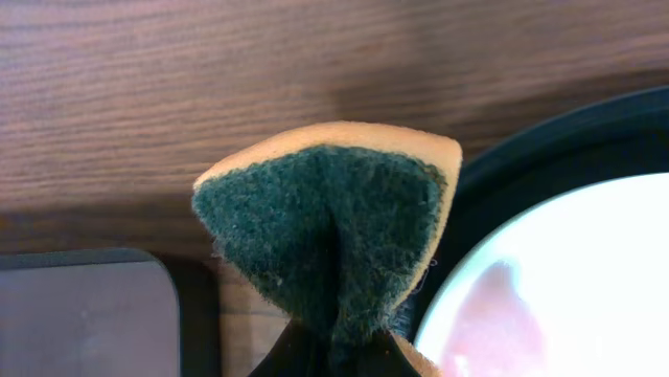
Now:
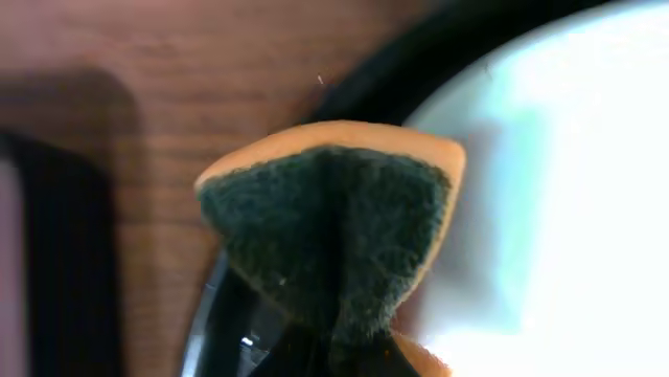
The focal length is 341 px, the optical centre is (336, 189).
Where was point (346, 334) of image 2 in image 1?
on the gripper
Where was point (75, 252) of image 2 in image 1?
[199, 341]
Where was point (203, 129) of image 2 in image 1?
hidden
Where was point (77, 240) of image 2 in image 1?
[200, 331]
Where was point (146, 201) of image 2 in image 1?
[245, 296]
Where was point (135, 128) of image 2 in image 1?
hidden
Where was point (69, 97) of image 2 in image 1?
[188, 213]
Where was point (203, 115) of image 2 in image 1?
hidden
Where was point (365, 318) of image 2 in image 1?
on the gripper
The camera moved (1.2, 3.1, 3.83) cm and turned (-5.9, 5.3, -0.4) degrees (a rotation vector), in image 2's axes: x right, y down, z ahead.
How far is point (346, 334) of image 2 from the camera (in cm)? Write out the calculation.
Match in image 1: it moves with the camera, so can't triangulate
Estimated depth ≈ 6.9 cm
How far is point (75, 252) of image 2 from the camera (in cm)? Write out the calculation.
Match in image 1: (199, 341)
Lens distortion: small
Without the rotation = (199, 341) rotated by (5.9, -5.3, 0.4) degrees = (166, 305)
Parallax in x = 166 - 75 = 91 px
Pixels from centre = 166 - 336 = -170 px
Depth = (focal length · move right - pixels from centre · move ahead) / parallax = (341 · 1.2 - (-170) · 3.83) / 91 = (409.2 - (-651.1)) / 91 = 1060.3 / 91 = 11.7 cm
